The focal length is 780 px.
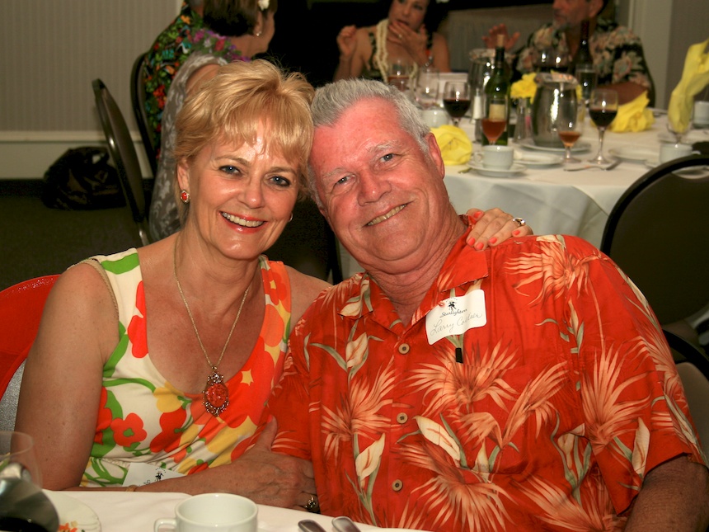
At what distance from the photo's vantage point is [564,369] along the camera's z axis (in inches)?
55.6

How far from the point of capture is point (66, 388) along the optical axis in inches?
59.0

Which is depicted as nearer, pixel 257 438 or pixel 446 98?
pixel 257 438

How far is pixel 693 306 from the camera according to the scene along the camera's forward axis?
2753mm

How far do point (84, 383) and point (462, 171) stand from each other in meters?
1.78

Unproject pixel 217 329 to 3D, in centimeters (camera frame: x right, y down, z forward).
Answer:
(-32, 15, 180)

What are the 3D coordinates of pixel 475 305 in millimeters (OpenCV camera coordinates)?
(231, 76, 1499)

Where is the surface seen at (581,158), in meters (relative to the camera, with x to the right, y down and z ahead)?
(0.95, -0.45, 3.29)

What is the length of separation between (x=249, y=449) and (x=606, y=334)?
78 centimetres

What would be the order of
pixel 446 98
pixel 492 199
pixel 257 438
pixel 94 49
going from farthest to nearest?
pixel 94 49 → pixel 446 98 → pixel 492 199 → pixel 257 438

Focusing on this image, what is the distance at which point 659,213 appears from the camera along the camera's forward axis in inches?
103

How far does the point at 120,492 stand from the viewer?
44.3 inches

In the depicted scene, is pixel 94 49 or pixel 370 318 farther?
pixel 94 49

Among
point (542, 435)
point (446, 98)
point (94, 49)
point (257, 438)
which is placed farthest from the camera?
point (94, 49)

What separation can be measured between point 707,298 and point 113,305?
6.73 feet

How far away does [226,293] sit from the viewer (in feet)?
5.91

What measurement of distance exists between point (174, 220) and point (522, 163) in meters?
1.40

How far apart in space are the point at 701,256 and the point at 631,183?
0.37 meters

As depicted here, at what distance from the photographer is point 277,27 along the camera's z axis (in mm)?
7981

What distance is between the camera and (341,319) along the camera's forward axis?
1.70 meters

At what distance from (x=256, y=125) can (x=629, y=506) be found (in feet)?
3.40

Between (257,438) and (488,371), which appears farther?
(257,438)

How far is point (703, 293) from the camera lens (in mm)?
2716
